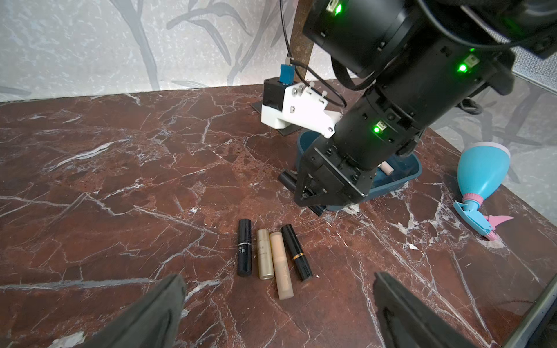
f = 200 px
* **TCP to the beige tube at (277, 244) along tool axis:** 15.3 cm
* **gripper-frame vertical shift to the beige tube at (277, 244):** down 13.4 cm
